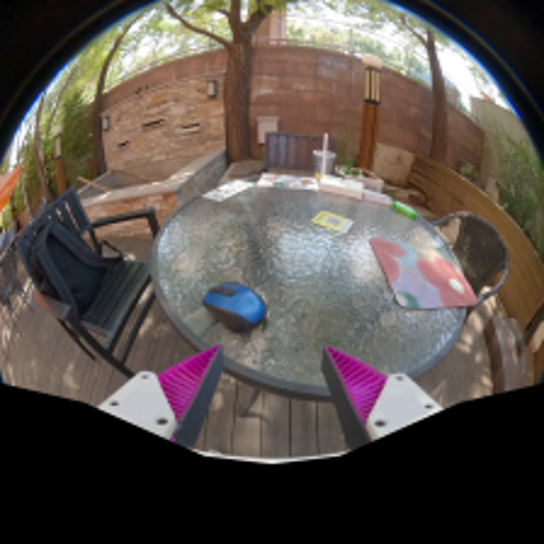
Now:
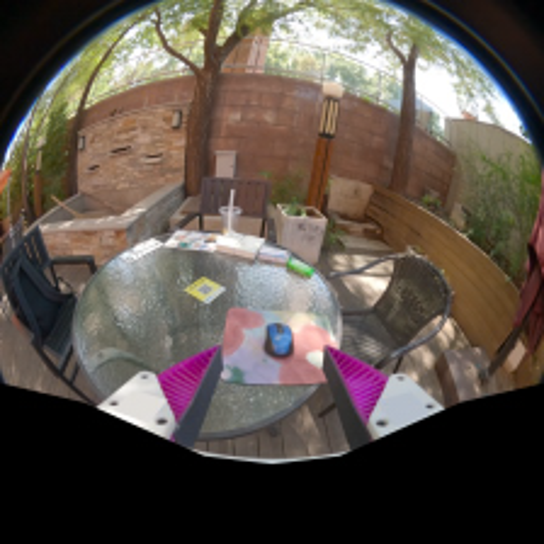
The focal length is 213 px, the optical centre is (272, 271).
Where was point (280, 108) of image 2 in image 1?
[317, 77]
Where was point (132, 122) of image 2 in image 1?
[162, 96]
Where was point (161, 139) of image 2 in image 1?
[197, 109]
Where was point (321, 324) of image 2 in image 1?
[445, 257]
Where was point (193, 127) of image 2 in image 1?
[230, 95]
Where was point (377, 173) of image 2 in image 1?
[416, 142]
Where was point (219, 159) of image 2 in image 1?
[261, 125]
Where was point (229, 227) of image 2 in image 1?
[323, 170]
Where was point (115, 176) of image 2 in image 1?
[149, 149]
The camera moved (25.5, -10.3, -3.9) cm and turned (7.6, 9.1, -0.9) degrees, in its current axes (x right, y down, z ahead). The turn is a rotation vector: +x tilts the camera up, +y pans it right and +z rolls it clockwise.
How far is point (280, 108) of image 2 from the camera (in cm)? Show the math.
In image 1: (317, 77)
Lens distortion: too large to triangulate
Depth by eye: about 268.6 cm
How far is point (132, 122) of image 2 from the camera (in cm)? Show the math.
In image 1: (162, 96)
Lens distortion: too large to triangulate
Depth by eye: about 222.2 cm
